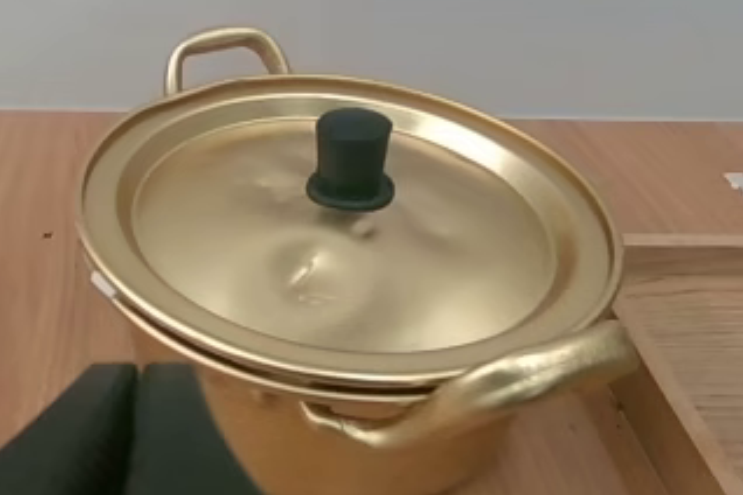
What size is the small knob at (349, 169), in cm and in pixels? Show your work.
Physical span ≈ 3.2 cm
Opposite edges: (349, 108), (349, 211)
Apparent span = 211 - 108 = 103 px
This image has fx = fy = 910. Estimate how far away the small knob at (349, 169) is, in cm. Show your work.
Depth = focal length · physical span / apparent span = 910 · 3.2 / 103 = 28.3 cm
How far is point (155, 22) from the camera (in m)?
0.47
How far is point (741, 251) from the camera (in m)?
0.37
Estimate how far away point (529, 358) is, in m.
0.20
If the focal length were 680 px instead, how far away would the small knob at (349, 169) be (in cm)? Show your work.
Depth = focal length · physical span / apparent span = 680 · 3.2 / 103 = 21.1 cm
